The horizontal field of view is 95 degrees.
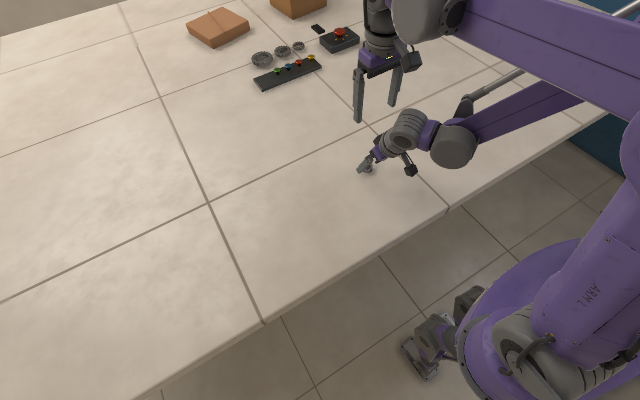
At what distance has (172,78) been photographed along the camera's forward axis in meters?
1.257

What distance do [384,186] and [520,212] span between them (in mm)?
1252

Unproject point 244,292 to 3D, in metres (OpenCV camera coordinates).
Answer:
(-0.192, 0.235, 0.747)

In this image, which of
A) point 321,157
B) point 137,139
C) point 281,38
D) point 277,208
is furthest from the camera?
point 281,38

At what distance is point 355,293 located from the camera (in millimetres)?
1497

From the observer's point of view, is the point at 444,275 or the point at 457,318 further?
the point at 444,275

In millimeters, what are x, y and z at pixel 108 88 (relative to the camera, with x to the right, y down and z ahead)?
(-895, -472, 1242)

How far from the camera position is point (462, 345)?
56.7 centimetres

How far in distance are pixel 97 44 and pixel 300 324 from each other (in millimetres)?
1694

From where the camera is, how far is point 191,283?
76.7 centimetres

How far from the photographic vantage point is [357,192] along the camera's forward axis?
2.930 ft

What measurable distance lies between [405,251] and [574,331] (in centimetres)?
130.9

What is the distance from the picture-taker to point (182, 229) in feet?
2.805

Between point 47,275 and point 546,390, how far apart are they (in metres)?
1.113

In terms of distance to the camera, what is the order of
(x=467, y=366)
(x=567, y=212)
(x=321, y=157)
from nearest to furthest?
(x=467, y=366)
(x=321, y=157)
(x=567, y=212)

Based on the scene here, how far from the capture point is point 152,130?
3.571ft

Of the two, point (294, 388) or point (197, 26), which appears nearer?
point (294, 388)

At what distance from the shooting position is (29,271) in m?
0.809

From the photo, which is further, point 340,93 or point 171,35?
point 171,35

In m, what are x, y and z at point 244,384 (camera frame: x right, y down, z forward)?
(-0.336, 0.822, 1.308)

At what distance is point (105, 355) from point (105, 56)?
4.417 feet

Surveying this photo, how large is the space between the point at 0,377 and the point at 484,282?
1769mm

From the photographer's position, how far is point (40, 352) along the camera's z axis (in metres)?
0.695
